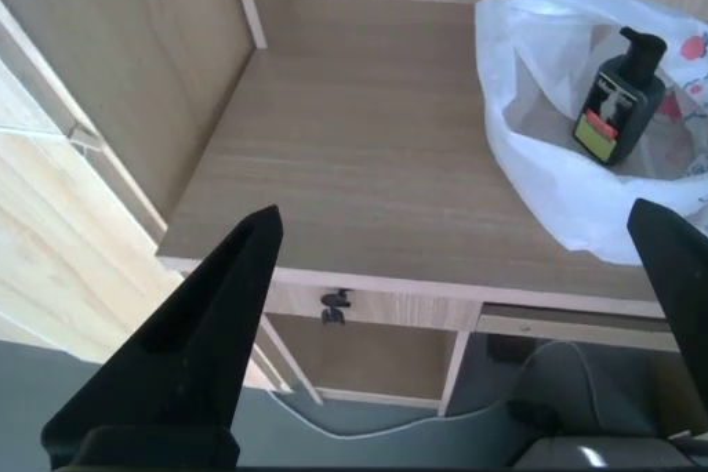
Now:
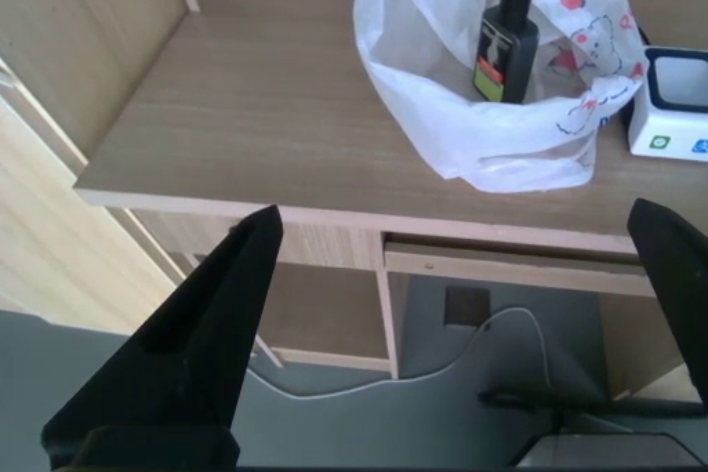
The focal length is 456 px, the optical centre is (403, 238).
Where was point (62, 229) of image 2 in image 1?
[119, 282]
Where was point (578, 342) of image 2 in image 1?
[628, 377]
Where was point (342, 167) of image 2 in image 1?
[448, 232]
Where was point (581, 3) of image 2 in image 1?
[702, 53]
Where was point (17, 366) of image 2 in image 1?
[44, 402]
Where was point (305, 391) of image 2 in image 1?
[348, 430]
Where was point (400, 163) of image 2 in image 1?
[510, 227]
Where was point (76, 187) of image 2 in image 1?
[158, 254]
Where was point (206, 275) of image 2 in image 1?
on the gripper
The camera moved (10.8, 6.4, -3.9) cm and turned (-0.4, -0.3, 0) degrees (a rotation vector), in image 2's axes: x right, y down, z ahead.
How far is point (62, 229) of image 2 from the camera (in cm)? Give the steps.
Match in image 1: (119, 282)
Lens distortion: small
Corrected for the turn = (119, 282) rotated by (0.4, 0.3, 0) degrees = (122, 279)
Shift in x = 122 - 62 = 60 px
Pixels from centre = 122 - 403 = -281 px
Depth = (focal length * move right - pixels from centre * move ahead) / shift = (456 * 10.8 - (-281) * (-3.9)) / 60 = (4924.8 - 1095.9) / 60 = 3828.9 / 60 = 63.8 cm
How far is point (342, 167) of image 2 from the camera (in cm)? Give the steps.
Match in image 1: (448, 232)
Lens distortion: small
Corrected for the turn = (448, 232) rotated by (0.4, 0.3, 0) degrees = (450, 229)
Shift in x = 450 - 342 = 108 px
Pixels from centre = 450 - 403 = 47 px
Depth = (focal length * move right - pixels from centre * move ahead) / shift = (456 * 10.8 - 47 * (-3.9)) / 108 = (4924.8 - (-183.3)) / 108 = 5108.1 / 108 = 47.3 cm
